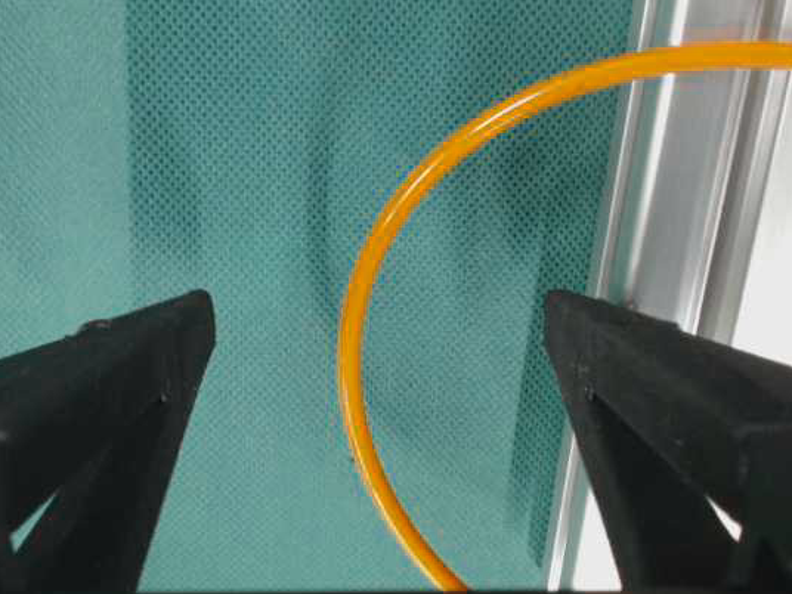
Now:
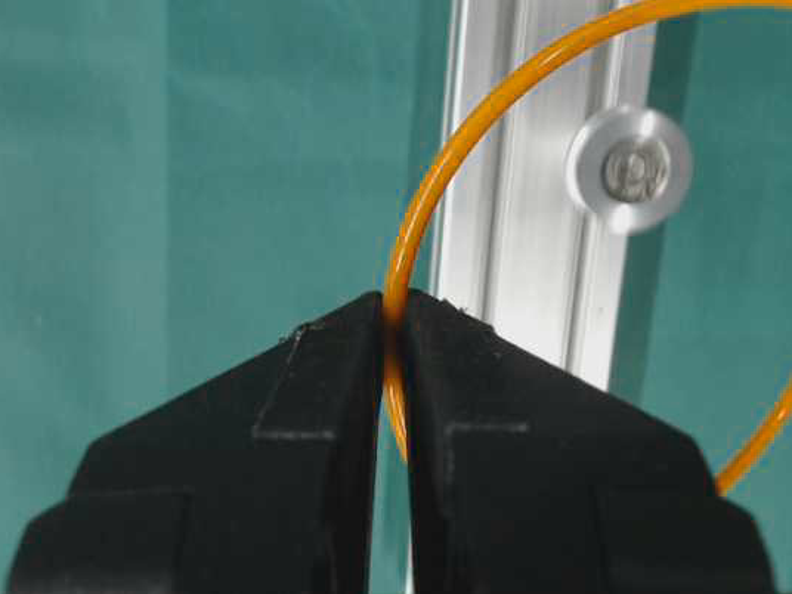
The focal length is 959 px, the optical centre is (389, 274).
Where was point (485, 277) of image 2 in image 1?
out of view
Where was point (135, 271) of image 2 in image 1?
out of view
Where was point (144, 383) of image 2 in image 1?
[94, 210]
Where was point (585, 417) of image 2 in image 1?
on the gripper
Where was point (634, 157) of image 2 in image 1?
out of view
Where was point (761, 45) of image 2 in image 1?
out of view
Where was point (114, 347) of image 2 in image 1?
[41, 141]
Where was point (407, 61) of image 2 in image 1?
out of view
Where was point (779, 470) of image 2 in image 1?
out of view
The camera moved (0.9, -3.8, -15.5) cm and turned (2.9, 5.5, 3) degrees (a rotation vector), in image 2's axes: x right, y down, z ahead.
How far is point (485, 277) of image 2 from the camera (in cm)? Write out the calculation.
Same point in image 1: out of view, so can't triangulate
Depth ≈ 31.0 cm
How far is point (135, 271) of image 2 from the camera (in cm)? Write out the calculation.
Same point in image 1: out of view, so can't triangulate
Depth ≈ 32.9 cm
